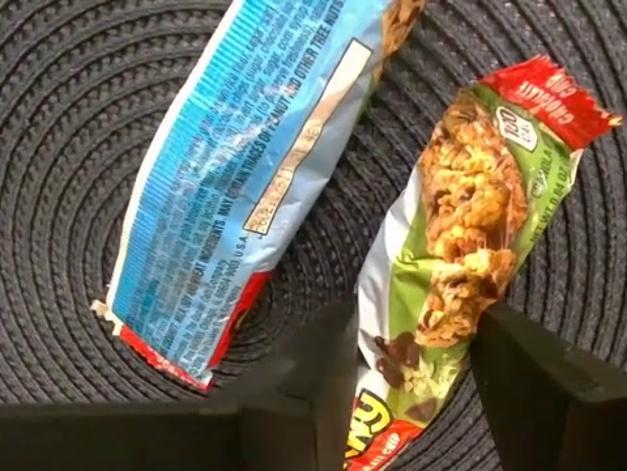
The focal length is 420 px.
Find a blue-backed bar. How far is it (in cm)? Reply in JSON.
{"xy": [251, 165], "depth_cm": 8.7}
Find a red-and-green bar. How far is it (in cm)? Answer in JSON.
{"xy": [472, 249], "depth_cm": 8.8}
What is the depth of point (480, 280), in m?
0.089
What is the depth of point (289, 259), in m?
0.118
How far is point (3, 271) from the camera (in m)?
0.128
